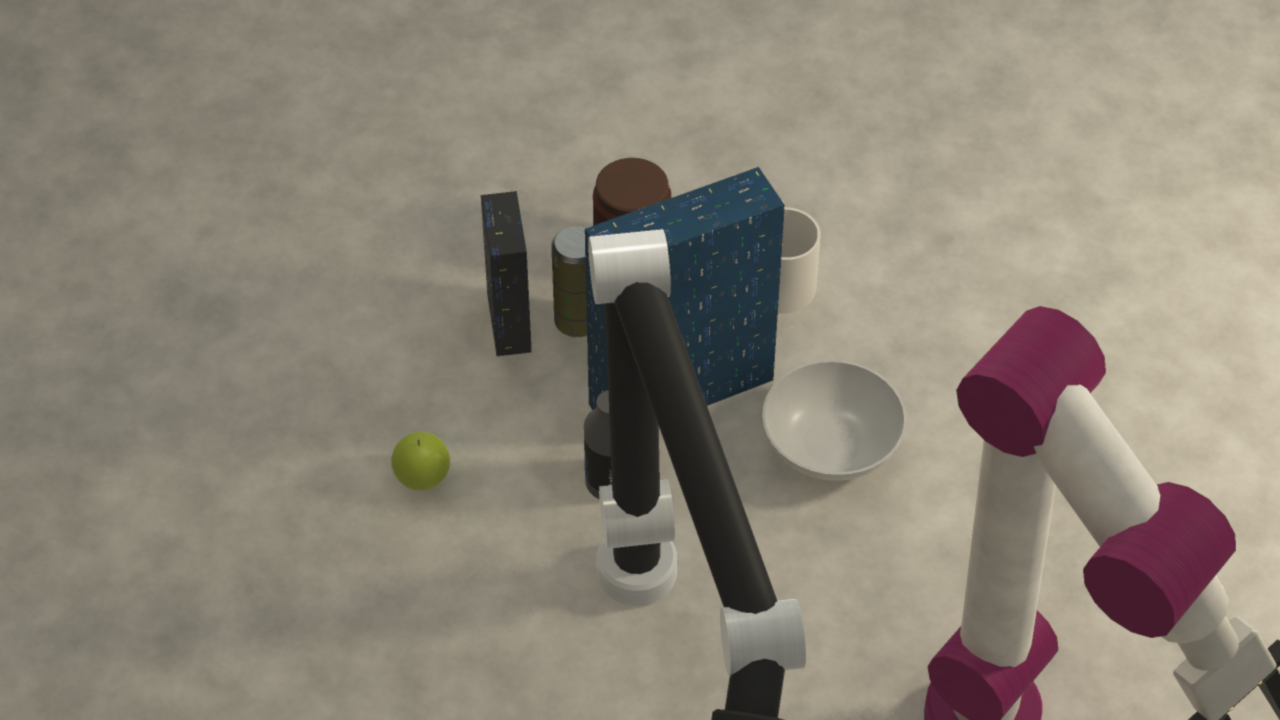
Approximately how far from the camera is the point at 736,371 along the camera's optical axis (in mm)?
2900

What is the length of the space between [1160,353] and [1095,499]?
31.66 inches

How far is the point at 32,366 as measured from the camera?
2.957m

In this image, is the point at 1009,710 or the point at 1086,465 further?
the point at 1009,710

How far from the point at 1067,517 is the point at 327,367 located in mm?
818

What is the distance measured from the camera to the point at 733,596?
7.942 ft

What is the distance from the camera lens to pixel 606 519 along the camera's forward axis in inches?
105.08

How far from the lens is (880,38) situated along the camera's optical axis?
3.275 metres

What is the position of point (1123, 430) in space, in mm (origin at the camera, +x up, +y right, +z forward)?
(-76, 521, 2904)

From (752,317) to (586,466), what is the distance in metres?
0.235

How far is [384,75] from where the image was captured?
3235 millimetres

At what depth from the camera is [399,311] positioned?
118.35 inches

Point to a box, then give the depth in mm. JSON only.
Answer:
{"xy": [506, 273], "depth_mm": 2858}

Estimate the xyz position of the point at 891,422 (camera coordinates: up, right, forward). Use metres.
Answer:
(-0.067, 0.269, 2.878)

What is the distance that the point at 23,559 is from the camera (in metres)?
2.798

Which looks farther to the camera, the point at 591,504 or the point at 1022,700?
the point at 591,504

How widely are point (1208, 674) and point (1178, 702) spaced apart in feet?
1.427

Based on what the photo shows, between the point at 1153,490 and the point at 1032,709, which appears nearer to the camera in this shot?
the point at 1153,490
